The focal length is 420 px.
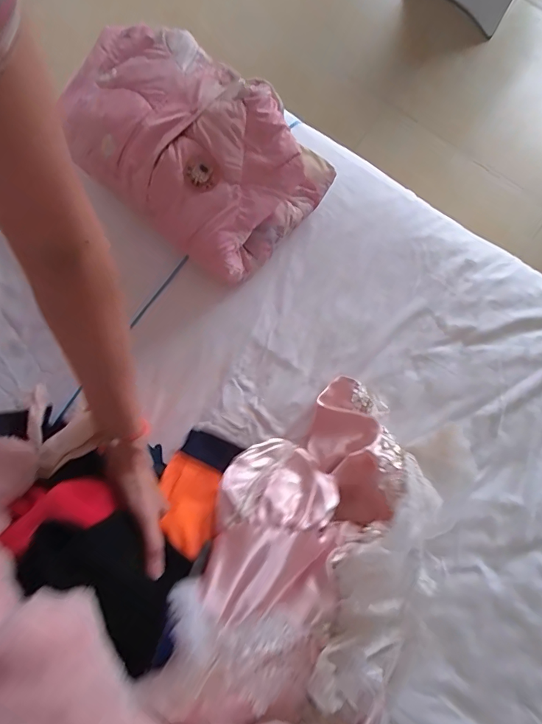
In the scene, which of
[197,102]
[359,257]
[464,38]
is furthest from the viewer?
[464,38]

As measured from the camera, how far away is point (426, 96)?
4.388ft

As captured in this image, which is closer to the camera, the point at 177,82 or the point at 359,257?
the point at 177,82

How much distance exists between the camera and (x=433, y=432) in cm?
64.7

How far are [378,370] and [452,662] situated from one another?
1.368 feet

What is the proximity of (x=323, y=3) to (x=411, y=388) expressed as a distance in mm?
1404

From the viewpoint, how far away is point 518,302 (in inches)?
26.83

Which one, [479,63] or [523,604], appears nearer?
[523,604]

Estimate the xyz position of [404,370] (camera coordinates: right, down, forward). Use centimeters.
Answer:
(21.2, 1.3, 66.9)

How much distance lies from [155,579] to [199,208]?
46.4cm

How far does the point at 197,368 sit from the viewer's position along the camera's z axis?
0.663 metres

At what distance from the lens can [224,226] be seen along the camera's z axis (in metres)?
0.594

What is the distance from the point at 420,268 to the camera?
69.6cm

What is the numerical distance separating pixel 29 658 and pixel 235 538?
0.193 m

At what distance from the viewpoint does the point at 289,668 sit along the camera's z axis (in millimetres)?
439

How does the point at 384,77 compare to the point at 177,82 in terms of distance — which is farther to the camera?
the point at 384,77

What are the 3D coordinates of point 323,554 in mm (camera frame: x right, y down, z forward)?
(60, 218, 481)

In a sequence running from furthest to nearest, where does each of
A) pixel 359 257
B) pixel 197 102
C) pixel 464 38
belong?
pixel 464 38
pixel 359 257
pixel 197 102

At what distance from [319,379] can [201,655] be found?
394 millimetres

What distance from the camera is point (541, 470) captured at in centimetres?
63.4

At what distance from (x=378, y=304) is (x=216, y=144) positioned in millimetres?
339

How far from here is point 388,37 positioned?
52.99 inches

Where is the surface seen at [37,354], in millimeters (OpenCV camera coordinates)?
(-359, -12, 649)
